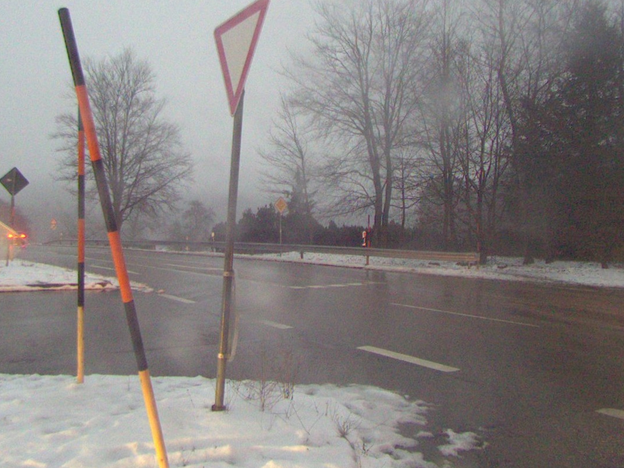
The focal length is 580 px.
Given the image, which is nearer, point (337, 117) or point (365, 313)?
point (365, 313)

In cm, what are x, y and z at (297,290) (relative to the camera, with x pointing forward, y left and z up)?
(1245, 34, -116)

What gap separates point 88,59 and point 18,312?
7.01 metres

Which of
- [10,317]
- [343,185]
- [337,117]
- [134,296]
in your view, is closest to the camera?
[10,317]

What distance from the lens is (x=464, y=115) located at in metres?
24.8

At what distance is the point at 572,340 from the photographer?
833cm

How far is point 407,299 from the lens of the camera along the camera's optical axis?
458 inches

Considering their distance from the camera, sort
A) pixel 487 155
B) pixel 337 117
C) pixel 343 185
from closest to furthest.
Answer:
pixel 487 155 → pixel 343 185 → pixel 337 117

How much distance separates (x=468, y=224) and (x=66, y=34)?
2440 cm

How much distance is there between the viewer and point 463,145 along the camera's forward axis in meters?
23.3

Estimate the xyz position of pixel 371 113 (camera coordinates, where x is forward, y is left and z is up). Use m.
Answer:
(29.76, -2.96, 5.90)

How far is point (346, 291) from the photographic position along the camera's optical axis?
13107 mm

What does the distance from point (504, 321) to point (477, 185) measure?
54.5 feet

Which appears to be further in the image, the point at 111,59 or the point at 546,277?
the point at 546,277

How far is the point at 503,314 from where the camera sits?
403 inches

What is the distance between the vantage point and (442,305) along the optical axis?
36.4 feet

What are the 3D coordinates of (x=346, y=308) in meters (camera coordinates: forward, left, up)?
(10.32, -0.58, -1.26)

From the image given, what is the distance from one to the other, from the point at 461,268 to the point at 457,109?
6113mm

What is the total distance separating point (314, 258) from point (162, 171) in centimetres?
2477

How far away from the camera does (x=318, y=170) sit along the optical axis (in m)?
31.7

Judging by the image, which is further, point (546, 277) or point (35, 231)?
point (35, 231)

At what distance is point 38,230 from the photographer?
5959cm

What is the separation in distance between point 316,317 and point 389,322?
112 centimetres
